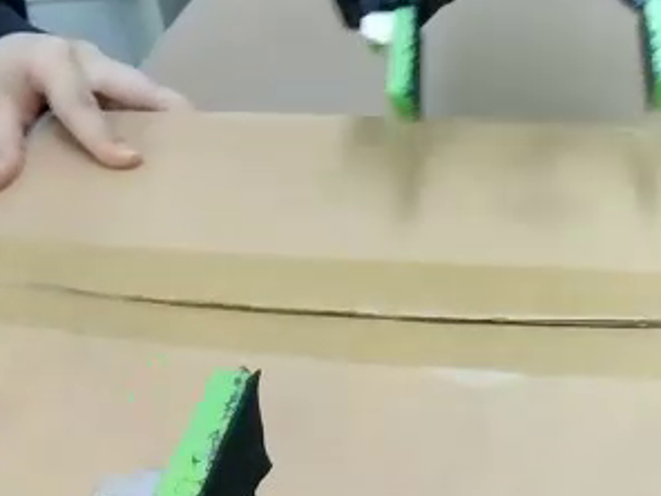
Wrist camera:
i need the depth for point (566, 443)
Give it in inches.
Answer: Around 9.0 inches.
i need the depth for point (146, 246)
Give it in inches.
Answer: Around 12.5 inches.
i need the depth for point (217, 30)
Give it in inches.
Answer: Around 26.9 inches.
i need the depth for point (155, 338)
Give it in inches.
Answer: Around 11.1 inches.
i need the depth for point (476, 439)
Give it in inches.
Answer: Around 9.2 inches.
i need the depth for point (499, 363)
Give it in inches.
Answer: Around 10.0 inches.
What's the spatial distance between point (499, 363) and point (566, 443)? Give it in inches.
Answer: Around 1.4 inches.
